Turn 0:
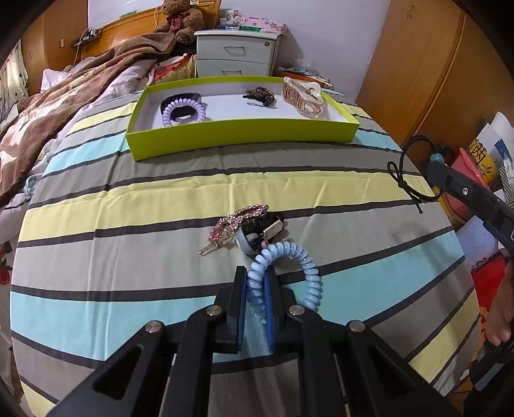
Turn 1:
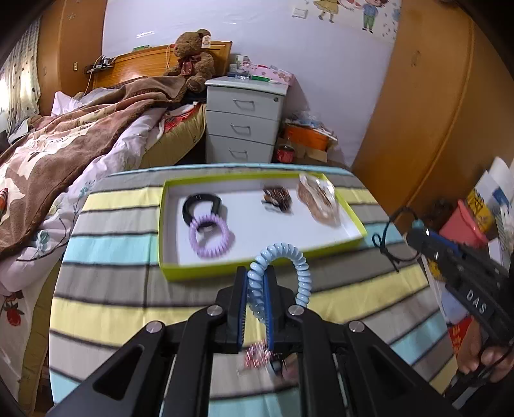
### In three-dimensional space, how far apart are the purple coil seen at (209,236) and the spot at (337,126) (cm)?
137.0

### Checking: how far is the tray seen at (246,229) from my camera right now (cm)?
27.0

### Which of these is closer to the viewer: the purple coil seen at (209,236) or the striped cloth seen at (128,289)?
striped cloth

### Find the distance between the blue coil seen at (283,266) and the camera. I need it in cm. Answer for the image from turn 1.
24.1

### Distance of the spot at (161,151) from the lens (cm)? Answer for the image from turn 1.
71.6

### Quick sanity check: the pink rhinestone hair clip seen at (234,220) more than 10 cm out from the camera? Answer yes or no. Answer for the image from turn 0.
Yes

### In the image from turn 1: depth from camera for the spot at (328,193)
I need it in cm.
30.3

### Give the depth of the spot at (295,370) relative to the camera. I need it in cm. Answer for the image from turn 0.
9.7

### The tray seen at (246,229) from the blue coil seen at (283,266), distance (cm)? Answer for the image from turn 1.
7.1

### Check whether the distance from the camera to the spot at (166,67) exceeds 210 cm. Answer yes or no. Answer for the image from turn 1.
No

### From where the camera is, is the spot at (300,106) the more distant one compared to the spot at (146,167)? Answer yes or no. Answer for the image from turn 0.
Yes

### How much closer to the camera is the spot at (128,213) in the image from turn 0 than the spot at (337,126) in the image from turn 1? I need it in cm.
108.5

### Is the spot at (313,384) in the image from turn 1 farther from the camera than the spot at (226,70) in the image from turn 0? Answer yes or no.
No

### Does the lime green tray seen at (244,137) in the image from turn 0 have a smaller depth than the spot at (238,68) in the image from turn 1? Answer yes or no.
Yes

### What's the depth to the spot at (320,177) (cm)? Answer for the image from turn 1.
35.1

